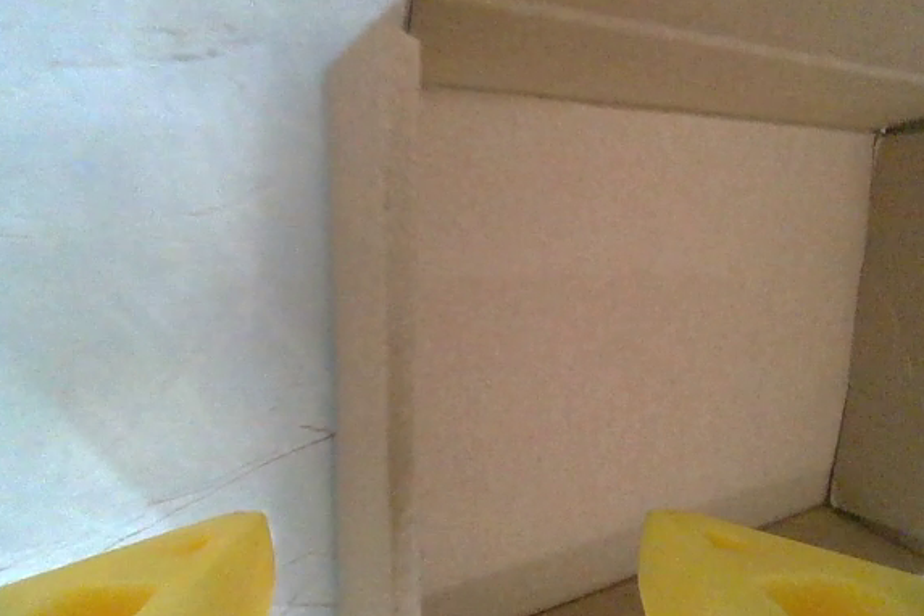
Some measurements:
### gripper pushed 4 cm where it points... still short of the paper box at (636,368)? Write 1 for yes and 0 for no.
1

### Where is the paper box at (636,368) left-right relative to the gripper fingers, and how far, in cm?
5.1 cm to the right

